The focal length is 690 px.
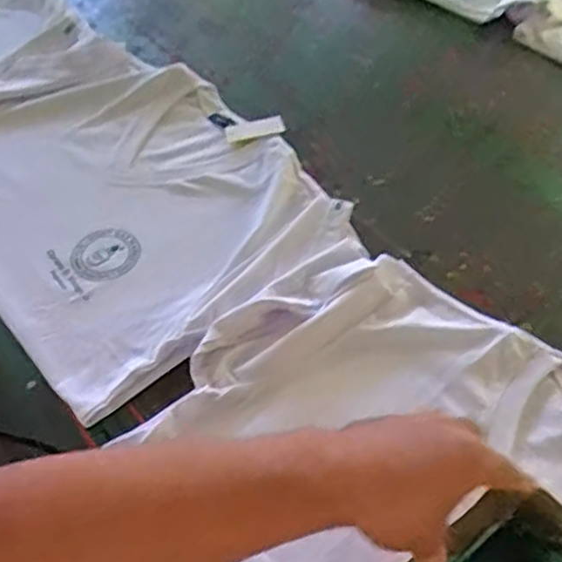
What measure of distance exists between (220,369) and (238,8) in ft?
2.038

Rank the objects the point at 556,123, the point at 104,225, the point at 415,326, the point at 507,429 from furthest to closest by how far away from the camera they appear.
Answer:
the point at 556,123 > the point at 104,225 > the point at 415,326 > the point at 507,429

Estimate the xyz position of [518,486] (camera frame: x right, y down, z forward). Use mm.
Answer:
(156, 136, 473)

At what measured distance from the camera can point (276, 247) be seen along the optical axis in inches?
28.01

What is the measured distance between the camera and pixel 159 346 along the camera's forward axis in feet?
2.106

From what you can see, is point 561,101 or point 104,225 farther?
point 561,101

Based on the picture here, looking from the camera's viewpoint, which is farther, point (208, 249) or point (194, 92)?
point (194, 92)

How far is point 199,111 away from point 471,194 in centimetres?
34.1

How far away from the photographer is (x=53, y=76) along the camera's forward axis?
0.891 meters

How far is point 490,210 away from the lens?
2.489ft

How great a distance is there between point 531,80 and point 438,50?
0.405 ft

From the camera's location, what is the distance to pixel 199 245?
28.34 inches

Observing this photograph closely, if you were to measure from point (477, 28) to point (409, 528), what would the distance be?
74.4 centimetres

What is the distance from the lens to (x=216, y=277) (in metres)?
0.692

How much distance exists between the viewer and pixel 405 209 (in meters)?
0.764

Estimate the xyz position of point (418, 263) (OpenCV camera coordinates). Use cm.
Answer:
(13.8, -1.8, 71.6)

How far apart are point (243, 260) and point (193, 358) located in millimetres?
124

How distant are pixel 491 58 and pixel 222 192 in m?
0.409

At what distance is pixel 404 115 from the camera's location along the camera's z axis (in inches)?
33.32

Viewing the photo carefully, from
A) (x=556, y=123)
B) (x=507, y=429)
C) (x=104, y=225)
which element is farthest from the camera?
(x=556, y=123)

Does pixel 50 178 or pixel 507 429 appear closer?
pixel 507 429

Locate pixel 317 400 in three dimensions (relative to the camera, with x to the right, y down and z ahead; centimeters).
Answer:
(3.1, 10.5, 61.0)

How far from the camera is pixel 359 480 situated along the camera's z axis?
1.319ft
